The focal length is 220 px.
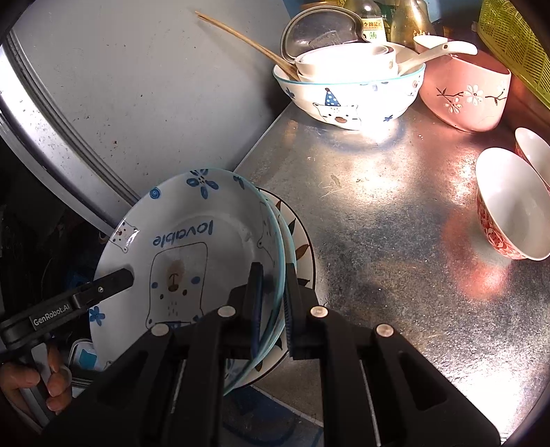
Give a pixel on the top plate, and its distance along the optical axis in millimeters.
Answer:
[190,248], 164 millimeters

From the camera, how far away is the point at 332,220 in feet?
0.636

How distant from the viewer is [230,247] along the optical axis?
0.150 m

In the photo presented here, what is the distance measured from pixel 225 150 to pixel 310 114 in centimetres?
15.2

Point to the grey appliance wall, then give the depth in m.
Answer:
(134,102), 0.180 m

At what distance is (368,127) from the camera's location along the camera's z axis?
0.716 ft

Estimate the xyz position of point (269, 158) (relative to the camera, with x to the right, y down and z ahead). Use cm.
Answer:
(-0.7, -8.4, 26.9)

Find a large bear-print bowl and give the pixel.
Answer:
(343, 98)

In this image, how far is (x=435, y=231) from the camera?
152 mm

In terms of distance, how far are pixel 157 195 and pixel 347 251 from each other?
178 mm

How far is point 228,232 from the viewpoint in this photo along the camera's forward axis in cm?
15.8

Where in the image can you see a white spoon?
(441, 53)

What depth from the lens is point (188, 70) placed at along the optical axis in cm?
21.7

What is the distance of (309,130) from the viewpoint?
0.902 ft

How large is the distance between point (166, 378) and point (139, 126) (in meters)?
0.255

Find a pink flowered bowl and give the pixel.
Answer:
(465, 95)

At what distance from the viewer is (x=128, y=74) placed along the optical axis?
0.516 feet

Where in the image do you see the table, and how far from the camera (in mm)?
(395,241), 162 mm

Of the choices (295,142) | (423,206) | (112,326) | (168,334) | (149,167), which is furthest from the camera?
(295,142)

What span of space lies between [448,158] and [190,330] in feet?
0.930

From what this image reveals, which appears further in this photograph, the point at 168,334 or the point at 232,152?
the point at 232,152

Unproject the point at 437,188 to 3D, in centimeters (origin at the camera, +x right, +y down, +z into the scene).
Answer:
(16.5, -3.4, 16.9)

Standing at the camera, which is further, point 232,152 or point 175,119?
point 232,152
